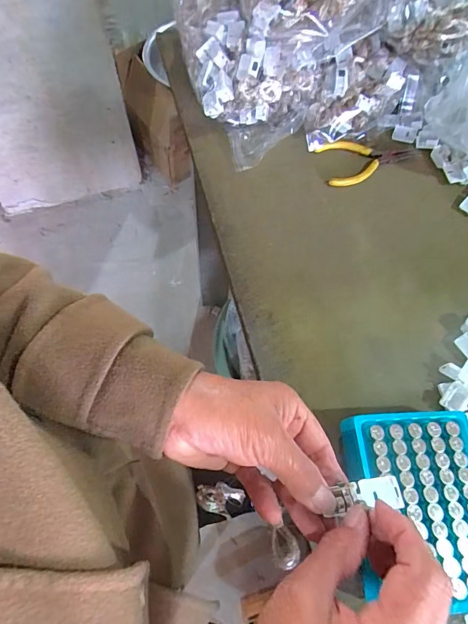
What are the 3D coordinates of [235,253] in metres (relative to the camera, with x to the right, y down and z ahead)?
(0.002, -0.061, 0.406)

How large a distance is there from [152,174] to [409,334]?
1107 millimetres

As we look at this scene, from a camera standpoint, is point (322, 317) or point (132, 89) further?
point (132, 89)

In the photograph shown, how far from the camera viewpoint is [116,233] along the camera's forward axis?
1.193 m

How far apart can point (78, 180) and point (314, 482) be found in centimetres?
119.3

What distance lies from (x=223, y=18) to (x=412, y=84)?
0.219 m

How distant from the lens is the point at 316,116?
0.455m

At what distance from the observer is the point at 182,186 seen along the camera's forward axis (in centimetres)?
127.0

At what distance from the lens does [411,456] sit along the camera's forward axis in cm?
29.8

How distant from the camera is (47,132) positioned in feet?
3.265

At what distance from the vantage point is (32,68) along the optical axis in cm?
85.2

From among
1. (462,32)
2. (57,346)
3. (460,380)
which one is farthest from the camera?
(462,32)

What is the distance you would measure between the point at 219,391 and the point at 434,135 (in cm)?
42.8

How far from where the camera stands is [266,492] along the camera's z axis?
24.7cm

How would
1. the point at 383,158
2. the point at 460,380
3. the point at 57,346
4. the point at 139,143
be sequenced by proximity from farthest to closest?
the point at 139,143, the point at 383,158, the point at 460,380, the point at 57,346

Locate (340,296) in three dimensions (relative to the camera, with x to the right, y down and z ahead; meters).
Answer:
(0.109, -0.016, 0.395)

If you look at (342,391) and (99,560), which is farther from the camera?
(342,391)

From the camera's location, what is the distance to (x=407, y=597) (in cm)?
17.5

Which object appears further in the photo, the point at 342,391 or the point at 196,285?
the point at 196,285

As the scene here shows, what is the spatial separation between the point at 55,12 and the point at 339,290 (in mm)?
816

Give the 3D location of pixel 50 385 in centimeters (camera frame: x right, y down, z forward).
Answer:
(-11.4, 4.6, 24.2)

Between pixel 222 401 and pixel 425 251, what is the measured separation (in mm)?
306

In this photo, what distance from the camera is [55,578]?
0.573 ft
